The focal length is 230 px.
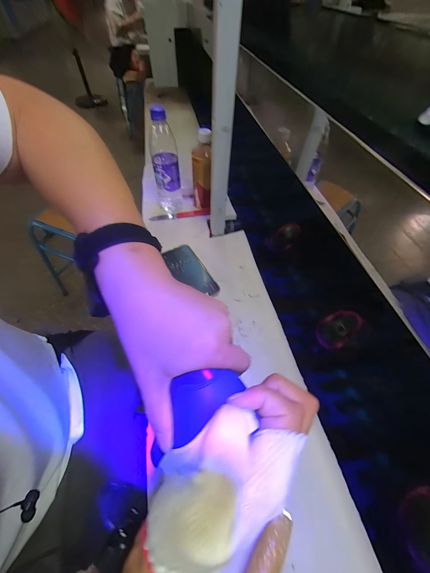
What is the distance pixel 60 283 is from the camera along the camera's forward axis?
1284mm

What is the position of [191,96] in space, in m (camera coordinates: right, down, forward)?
(-0.136, -1.099, 1.324)

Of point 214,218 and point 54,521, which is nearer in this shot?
point 54,521

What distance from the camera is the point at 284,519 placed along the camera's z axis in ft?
0.910

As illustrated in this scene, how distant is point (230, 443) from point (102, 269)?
0.159m

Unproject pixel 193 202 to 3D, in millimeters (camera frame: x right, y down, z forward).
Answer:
(-62, -242, 657)

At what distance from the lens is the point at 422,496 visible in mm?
309

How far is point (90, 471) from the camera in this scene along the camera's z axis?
380 mm

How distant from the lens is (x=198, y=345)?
0.170 metres

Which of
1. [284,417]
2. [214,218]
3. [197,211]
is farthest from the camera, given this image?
[197,211]

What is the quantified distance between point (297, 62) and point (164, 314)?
1.172 meters

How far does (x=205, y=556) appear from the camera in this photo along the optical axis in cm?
11.3

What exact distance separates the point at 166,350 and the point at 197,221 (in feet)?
1.631

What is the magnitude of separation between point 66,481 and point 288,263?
24.37 inches

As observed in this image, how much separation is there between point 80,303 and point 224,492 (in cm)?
141.3

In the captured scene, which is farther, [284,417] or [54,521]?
[54,521]

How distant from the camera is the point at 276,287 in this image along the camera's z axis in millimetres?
597

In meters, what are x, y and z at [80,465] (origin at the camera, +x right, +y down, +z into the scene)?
(-0.225, 0.298, 0.381)

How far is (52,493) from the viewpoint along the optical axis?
347 millimetres

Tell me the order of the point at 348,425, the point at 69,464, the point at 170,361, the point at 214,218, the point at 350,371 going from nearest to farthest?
the point at 170,361 → the point at 69,464 → the point at 348,425 → the point at 350,371 → the point at 214,218

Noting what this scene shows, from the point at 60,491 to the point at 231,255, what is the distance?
51.6 centimetres

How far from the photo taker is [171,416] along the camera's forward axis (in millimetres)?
181
